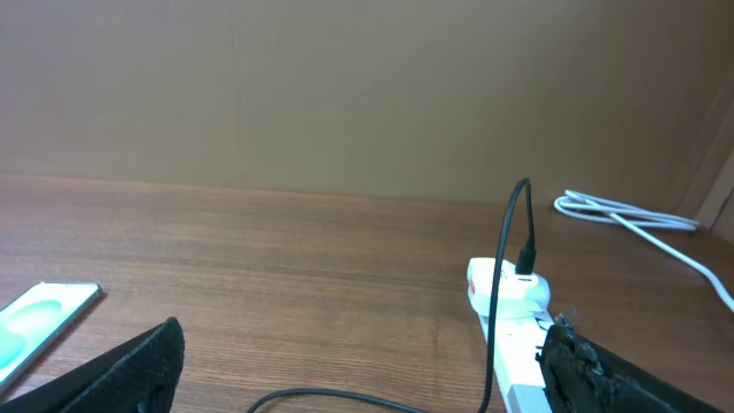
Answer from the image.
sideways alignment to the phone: 0.30 m to the left
